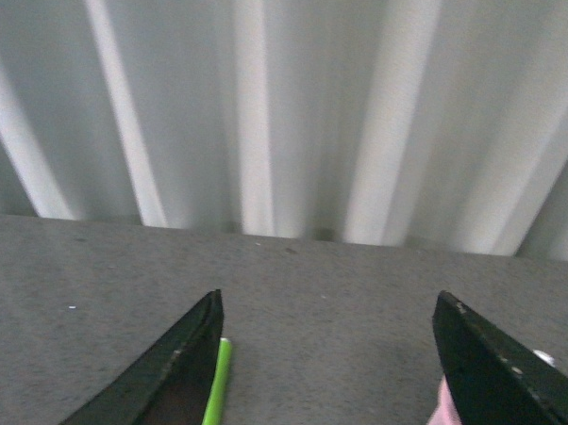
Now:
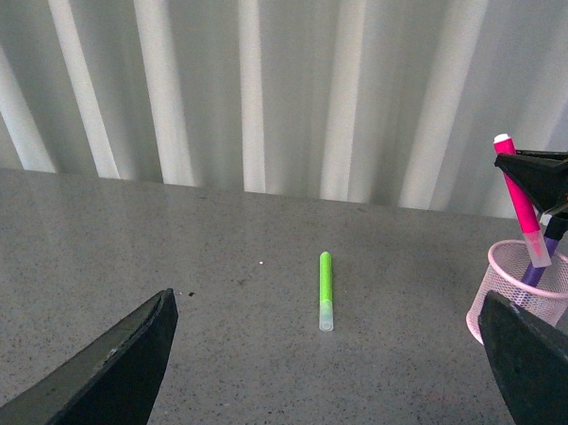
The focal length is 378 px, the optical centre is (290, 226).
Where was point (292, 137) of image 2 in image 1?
[194, 155]
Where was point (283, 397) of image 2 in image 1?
out of view
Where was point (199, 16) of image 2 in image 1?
out of view
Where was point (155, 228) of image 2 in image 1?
out of view
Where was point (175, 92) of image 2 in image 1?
[15, 100]
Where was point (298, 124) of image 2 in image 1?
[202, 139]
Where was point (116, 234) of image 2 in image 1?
out of view
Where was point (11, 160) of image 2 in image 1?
out of view
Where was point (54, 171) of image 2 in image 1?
out of view
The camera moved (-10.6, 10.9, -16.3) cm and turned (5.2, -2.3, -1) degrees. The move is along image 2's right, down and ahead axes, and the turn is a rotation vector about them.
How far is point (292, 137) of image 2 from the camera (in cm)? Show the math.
Match in image 1: (194, 155)
Lens distortion: small
Without the rotation = (194, 155) rotated by (-5.2, 2.3, 1) degrees = (212, 189)
Shift in x = 212 - 292 = -80 px
Pixels from centre = 212 - 290 = -78 px
Depth = (focal length * move right - pixels from centre * move ahead) / shift = (378 * (-10.6) - (-78) * (-16.3)) / (-80) = (-4006.8 - 1271.4) / (-80) = -5278.2 / (-80) = 66.0 cm
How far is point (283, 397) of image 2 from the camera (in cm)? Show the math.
Match in image 1: out of view, so can't triangulate
Estimated depth ~ 34.7 cm
